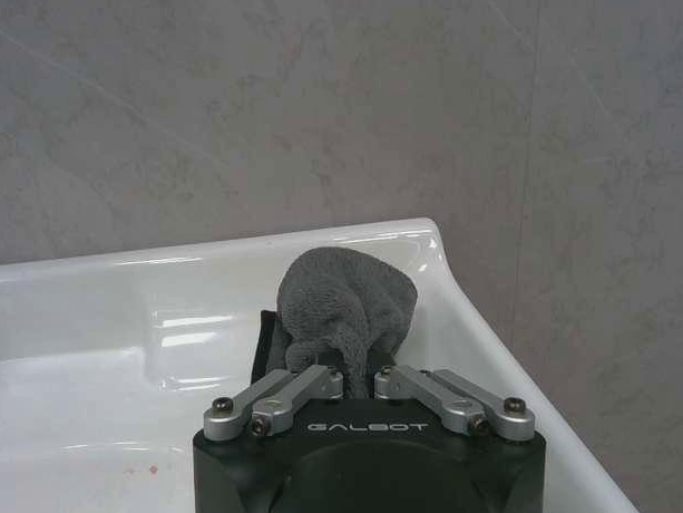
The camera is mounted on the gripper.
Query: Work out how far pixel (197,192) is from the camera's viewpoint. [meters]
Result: 0.316 meters.
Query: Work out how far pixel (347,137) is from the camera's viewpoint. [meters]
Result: 0.314 meters.
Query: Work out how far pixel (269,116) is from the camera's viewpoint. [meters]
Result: 0.301 meters.
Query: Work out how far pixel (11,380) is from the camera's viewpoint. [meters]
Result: 0.298 meters.
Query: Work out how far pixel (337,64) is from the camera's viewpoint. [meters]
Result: 0.293 meters.
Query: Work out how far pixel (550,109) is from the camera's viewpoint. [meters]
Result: 0.325 meters.
